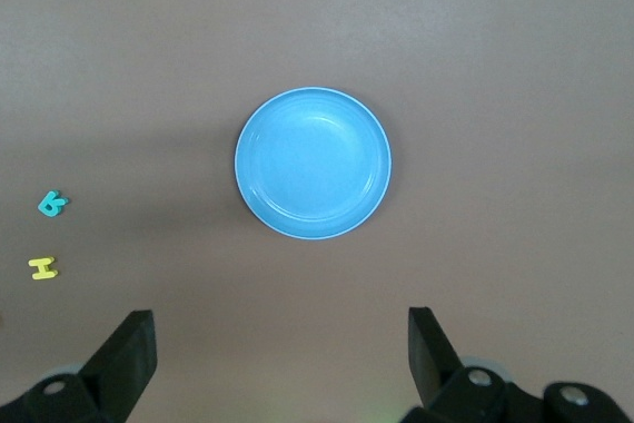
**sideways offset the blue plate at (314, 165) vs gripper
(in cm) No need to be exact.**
Maybe 2 cm right.

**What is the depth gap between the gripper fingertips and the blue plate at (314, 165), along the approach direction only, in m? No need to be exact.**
0.40 m along the approach axis.

